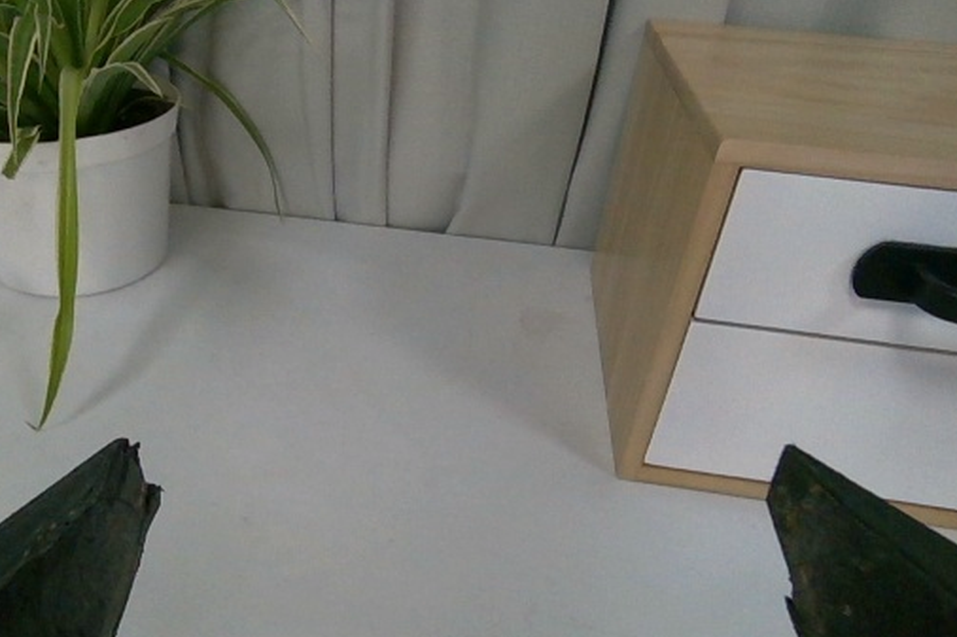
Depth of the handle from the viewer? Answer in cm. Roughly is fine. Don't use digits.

thirty-two centimetres

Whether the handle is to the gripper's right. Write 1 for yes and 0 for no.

1

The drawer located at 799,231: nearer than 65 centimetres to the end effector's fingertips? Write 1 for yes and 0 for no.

1

